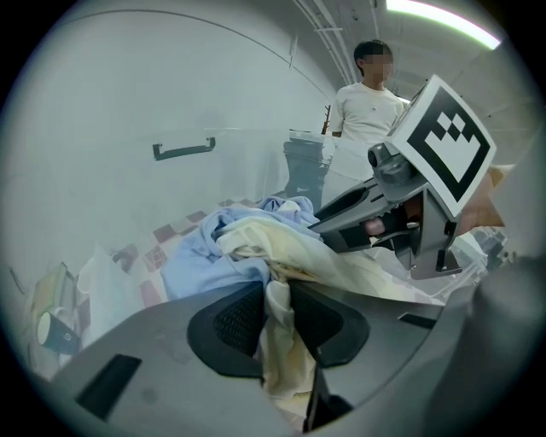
Along the camera's viewing axis, the cream garment at (286,257) is 9.8 centimetres out.
The distance from the cream garment at (286,257) to the blue garment at (192,260) is 8.5 centimetres.
The camera's distance to the blue garment at (192,260) comes out to 10.2 centimetres.
